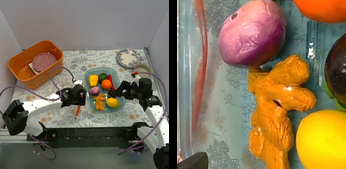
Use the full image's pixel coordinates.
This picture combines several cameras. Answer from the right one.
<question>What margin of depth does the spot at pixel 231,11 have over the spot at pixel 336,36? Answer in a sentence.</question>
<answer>Along the optical axis, the spot at pixel 231,11 is offset behind the spot at pixel 336,36 by 4 inches.</answer>
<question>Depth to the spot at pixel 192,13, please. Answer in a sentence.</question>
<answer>The estimated depth of the spot at pixel 192,13 from the camera is 12 inches.</answer>
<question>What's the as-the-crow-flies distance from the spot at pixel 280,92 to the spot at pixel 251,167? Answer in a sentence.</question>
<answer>Taking depth into account, the spot at pixel 280,92 and the spot at pixel 251,167 are 5 inches apart.</answer>
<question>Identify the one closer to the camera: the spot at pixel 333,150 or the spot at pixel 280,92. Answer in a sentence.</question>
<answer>Between the spot at pixel 333,150 and the spot at pixel 280,92, the one that comes first in depth is the spot at pixel 333,150.</answer>
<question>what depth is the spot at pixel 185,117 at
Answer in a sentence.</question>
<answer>The estimated depth of the spot at pixel 185,117 from the camera is 12 inches.</answer>
